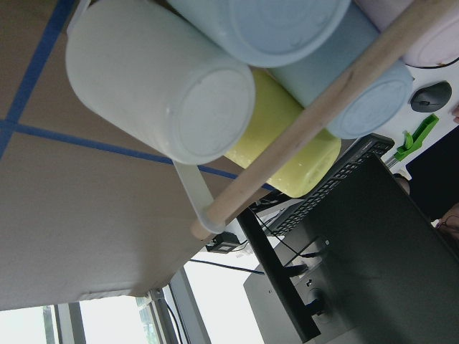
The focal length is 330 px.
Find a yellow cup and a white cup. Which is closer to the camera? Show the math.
Yellow cup: at (276, 110), depth ≈ 23.2 cm
White cup: at (144, 69), depth ≈ 14.4 cm
Comparison: 14.4 < 23.2
Answer: white cup
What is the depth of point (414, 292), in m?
0.494
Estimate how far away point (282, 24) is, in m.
0.121
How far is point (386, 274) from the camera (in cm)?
53.4
